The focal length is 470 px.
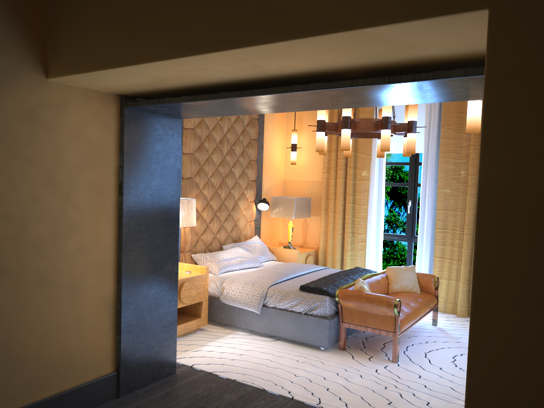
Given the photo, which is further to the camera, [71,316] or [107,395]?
[107,395]

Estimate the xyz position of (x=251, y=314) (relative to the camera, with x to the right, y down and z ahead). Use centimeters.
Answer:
(-22, 107, 499)

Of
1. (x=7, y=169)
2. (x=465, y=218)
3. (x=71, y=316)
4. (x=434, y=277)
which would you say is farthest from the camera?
(x=465, y=218)

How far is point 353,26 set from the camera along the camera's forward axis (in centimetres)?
180

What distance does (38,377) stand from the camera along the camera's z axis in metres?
2.95

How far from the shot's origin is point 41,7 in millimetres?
2826

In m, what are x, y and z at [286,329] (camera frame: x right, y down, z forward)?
(0.15, 1.17, 4.76)

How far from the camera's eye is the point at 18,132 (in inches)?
108

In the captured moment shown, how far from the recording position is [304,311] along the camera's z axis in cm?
464

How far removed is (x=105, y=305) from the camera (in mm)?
3352

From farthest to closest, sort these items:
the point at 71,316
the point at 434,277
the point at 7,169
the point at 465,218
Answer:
the point at 465,218
the point at 434,277
the point at 71,316
the point at 7,169

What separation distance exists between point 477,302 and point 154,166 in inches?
104

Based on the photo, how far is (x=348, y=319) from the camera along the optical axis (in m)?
4.57

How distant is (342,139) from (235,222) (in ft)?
8.07

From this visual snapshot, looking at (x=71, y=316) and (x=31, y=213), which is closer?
(x=31, y=213)

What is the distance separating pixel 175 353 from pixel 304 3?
3.00 metres

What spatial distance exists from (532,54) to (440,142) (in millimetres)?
4958

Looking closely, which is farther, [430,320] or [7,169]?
[430,320]

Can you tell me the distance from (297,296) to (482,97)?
109 inches

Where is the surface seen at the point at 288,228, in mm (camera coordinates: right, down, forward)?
(249, 212, 7008)

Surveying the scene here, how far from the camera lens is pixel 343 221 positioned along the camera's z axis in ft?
22.6

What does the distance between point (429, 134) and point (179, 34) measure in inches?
186

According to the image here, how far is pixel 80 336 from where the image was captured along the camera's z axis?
3193 mm
